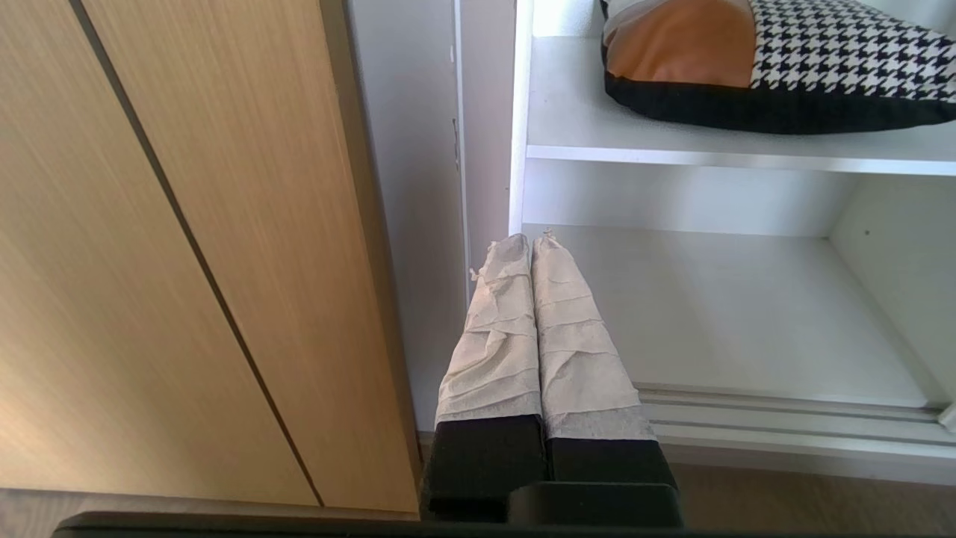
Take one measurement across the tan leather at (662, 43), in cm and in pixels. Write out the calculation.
True size ≈ 16.5 cm
Opposite edges: (608, 43), (755, 43)
Size in pixels = 755 - 608 = 147 px
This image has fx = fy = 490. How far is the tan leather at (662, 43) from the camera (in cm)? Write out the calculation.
Depth = focal length * true size / size in pixels = 490 * 16.5 / 147 = 55.0 cm
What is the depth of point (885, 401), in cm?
78.8
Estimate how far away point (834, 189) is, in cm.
103.7
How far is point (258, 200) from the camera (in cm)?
34.3
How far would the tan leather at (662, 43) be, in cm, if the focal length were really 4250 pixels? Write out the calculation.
Depth = focal length * true size / size in pixels = 4250 * 16.5 / 147 = 477.0 cm
